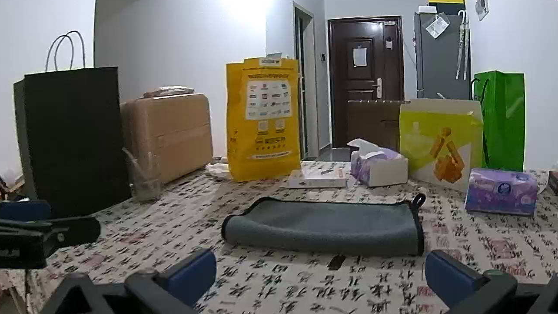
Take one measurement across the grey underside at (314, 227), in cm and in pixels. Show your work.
Actual span: about 27.8 cm
Edges: (225, 225), (418, 230)
Apparent span = sqrt((418 - 225)^2 + (230 - 225)^2) = 193 px
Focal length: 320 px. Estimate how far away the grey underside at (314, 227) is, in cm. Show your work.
Distance = focal length * actual span / apparent span = 320 * 27.8 / 193 = 46.1 cm
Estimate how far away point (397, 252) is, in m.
0.417
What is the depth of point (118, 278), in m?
0.362
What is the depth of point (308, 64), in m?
4.390
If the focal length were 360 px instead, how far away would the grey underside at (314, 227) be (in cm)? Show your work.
Distance = focal length * actual span / apparent span = 360 * 27.8 / 193 = 51.9 cm
